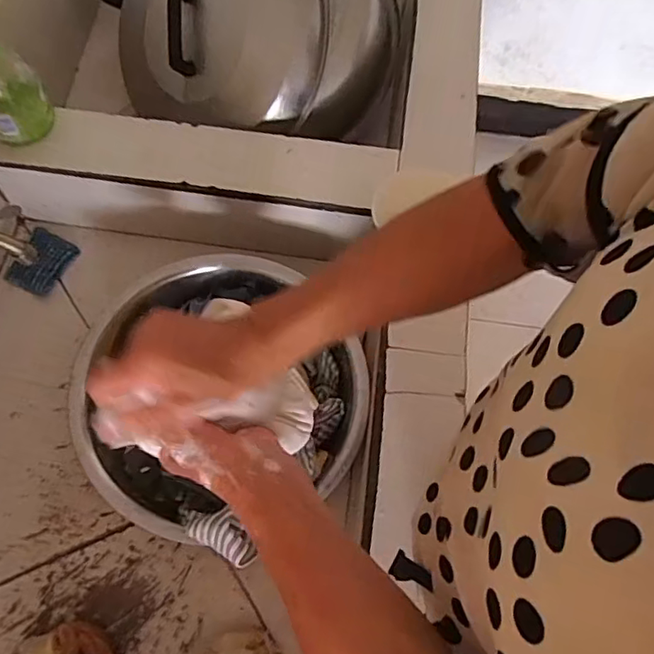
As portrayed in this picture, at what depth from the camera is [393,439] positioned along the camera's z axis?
609 mm

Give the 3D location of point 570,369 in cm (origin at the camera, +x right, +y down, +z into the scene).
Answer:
(10.3, 1.9, 24.9)

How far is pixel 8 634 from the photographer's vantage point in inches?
23.80

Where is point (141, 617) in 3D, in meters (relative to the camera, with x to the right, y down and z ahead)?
(-0.221, 0.344, 0.631)

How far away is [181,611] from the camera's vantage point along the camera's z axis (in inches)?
25.18

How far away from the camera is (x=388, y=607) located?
12.82 inches

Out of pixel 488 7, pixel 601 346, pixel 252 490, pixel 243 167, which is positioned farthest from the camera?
pixel 488 7

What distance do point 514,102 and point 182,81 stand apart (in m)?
1.14

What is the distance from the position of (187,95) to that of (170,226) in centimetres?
18.2

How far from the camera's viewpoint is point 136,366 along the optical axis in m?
0.34

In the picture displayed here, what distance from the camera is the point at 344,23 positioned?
0.78m

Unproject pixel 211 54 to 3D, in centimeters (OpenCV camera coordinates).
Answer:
(-16.2, -37.7, 79.1)

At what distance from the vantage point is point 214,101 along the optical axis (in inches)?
30.41

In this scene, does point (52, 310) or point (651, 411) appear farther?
point (52, 310)

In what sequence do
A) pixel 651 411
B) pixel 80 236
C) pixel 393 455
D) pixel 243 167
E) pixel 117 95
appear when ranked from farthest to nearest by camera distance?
pixel 117 95 > pixel 80 236 > pixel 243 167 > pixel 393 455 > pixel 651 411

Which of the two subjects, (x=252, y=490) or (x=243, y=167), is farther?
(x=243, y=167)

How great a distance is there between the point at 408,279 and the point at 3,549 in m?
0.60

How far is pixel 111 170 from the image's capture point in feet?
2.31

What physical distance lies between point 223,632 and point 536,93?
1.55m

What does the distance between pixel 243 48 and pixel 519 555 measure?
2.521 ft

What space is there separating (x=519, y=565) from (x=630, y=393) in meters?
0.08

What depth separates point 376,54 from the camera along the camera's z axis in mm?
833

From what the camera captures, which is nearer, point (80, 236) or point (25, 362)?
point (25, 362)
